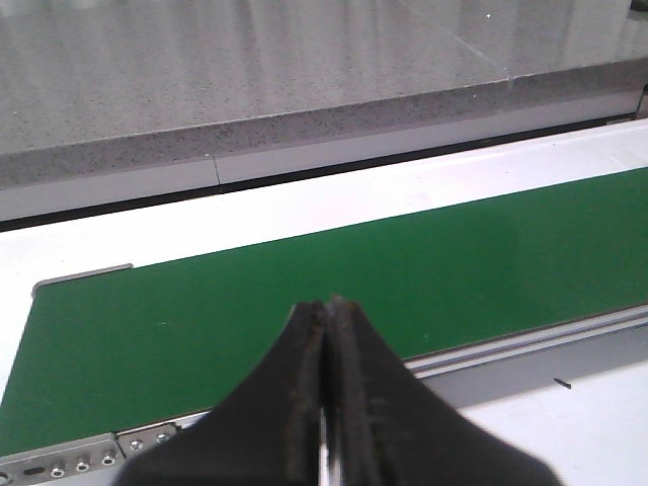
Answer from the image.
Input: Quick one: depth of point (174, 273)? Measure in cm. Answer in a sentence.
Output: Point (174, 273) sits about 40.7 cm away.
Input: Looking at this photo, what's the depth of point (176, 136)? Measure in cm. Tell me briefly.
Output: Somewhere near 56.0 cm.
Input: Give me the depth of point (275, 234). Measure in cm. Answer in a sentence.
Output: That's 55.1 cm.
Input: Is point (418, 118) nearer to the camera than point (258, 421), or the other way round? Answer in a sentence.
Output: Point (258, 421) is in front.
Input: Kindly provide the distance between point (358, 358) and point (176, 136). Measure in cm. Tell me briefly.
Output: About 51.9 cm, straight-line.
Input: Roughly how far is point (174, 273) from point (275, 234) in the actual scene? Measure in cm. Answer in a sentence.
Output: I'd say 16.1 cm.
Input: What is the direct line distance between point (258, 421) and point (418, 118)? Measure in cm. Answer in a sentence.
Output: They're about 58.8 cm apart.
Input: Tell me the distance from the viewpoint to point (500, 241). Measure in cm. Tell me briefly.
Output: Roughly 41.2 cm from the viewpoint.
